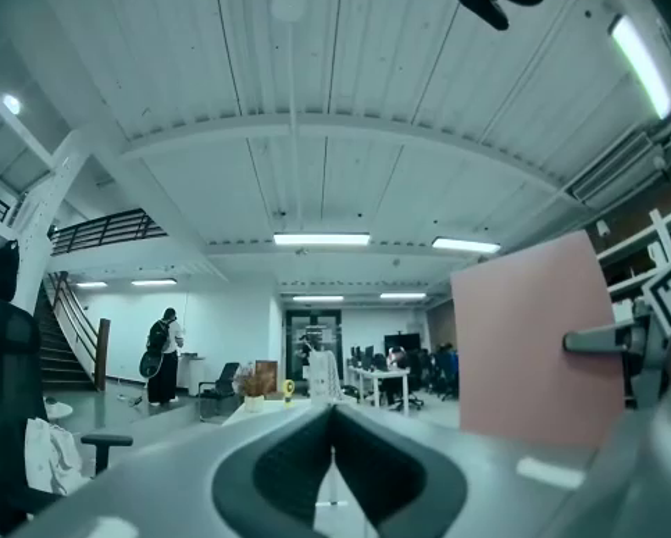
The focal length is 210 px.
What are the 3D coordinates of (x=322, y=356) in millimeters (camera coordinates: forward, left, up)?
(819, 51, -364)

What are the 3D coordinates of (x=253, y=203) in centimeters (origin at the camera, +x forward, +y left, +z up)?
(252.4, 101.9, 84.4)

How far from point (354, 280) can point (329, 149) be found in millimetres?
3457

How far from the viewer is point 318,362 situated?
816mm

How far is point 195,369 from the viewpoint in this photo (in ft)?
10.828

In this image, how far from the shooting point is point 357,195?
99.72 inches

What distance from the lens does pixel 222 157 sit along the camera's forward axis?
1860 mm

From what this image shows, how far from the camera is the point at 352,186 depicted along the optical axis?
2.410 m

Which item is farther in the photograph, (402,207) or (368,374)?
(368,374)

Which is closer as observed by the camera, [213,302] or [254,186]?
[254,186]

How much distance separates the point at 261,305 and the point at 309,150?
3.133m

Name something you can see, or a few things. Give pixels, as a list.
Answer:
- folder (531,342)

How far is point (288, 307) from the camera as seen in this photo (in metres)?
5.159

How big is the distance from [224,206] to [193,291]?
8.825 feet

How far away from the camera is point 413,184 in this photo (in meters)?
2.371

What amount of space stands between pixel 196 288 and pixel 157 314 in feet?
3.779

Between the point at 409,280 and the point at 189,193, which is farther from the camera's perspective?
the point at 409,280

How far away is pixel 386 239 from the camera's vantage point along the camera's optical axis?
345.1 centimetres
